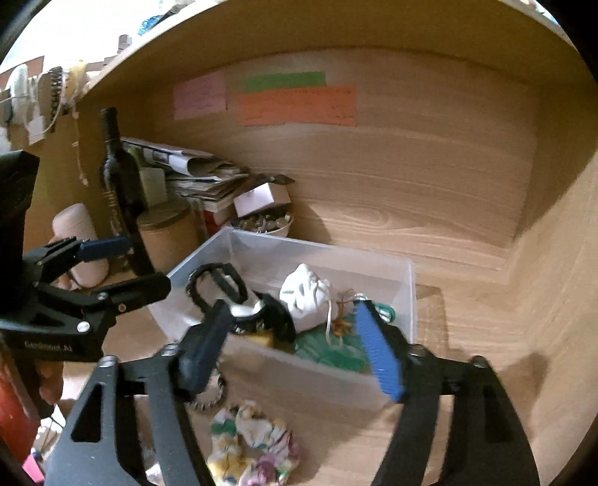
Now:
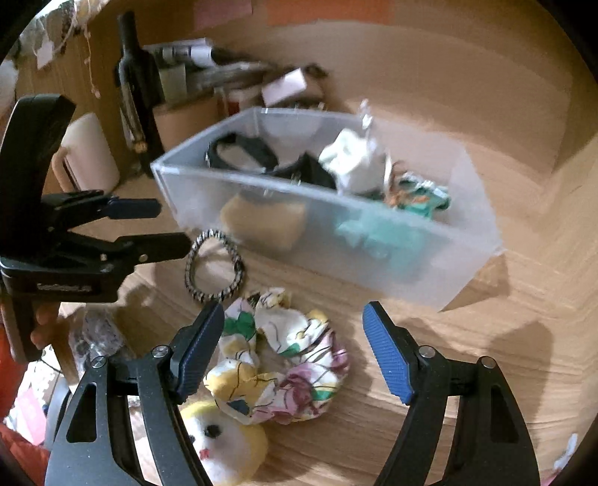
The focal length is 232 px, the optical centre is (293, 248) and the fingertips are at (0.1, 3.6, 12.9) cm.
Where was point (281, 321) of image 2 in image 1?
[254, 427]
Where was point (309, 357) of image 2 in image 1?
[273, 450]
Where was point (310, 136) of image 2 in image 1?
[275, 261]
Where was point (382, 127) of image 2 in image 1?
[338, 253]
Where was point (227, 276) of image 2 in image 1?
[213, 389]
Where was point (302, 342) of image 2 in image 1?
[268, 441]
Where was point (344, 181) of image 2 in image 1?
[299, 317]
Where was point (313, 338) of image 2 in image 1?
[276, 438]
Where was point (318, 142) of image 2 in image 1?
[282, 267]
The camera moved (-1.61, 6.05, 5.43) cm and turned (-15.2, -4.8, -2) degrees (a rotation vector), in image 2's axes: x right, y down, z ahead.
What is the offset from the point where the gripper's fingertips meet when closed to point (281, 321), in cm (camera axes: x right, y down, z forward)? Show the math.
In image 1: (254, 427)
Lens distortion: too large to triangulate
Estimated depth ≈ 12.5 cm
Right of the camera ≈ -0.7 cm
Down from the camera ≈ 4.1 cm
Offset = (right, down, depth) - fingertips = (-0.7, 4.1, 12.5) - (0.1, 3.6, 12.9) = (-0.8, 0.5, -0.4) cm
Would the fingertips close on that exact spot? yes
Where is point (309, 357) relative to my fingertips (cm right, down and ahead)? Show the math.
In image 1: (273, 450)
Lens distortion: too large to triangulate
Estimated depth ≈ 10.9 cm
Right of the camera ≈ 0.8 cm
Down from the camera ≈ 5.6 cm
Offset = (right, down, depth) - fingertips = (0.8, 5.6, 10.9) - (0.1, 3.6, 12.9) = (0.7, 2.0, -2.0) cm
Would the fingertips close on that exact spot? maybe
